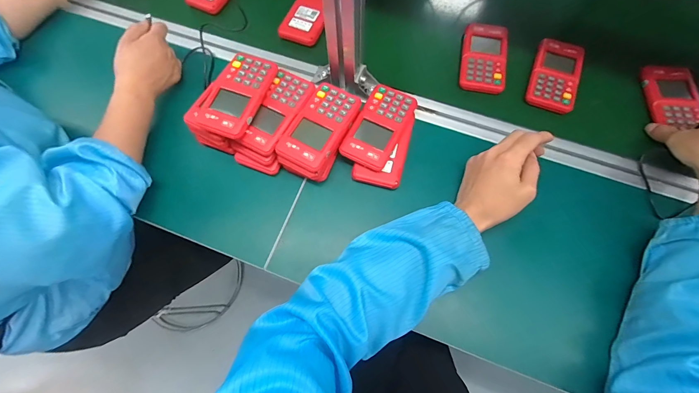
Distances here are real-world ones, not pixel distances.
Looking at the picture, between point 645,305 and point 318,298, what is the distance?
0.37 m

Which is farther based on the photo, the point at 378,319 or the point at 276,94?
the point at 276,94

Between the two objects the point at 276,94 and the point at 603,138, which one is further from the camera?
the point at 603,138

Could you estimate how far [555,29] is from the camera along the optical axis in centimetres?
78.0

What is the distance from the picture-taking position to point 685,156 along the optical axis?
390 mm

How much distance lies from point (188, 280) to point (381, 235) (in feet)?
1.45

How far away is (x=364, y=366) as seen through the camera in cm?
49.2

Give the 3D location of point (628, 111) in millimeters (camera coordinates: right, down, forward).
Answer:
(430, -131, 494)

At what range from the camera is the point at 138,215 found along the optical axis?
17.31 inches

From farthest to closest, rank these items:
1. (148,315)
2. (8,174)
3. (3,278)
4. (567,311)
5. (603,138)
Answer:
(148,315) > (603,138) > (567,311) > (3,278) > (8,174)

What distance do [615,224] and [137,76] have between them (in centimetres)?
68.5

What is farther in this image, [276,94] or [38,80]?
[38,80]

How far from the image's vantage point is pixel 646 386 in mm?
321

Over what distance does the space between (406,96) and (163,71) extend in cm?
36.2

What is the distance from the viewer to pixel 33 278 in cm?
36.0

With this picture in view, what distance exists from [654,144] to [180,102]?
72.0cm

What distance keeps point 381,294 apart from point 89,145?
38.5 cm

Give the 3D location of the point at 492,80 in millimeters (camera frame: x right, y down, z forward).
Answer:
(224, -183, 501)

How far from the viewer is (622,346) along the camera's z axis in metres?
0.37

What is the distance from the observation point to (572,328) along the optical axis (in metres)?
0.41

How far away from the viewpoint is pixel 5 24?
520 mm

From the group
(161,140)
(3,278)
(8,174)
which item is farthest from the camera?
(161,140)

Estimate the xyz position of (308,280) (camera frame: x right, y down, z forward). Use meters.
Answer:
(-0.047, 0.097, 0.364)
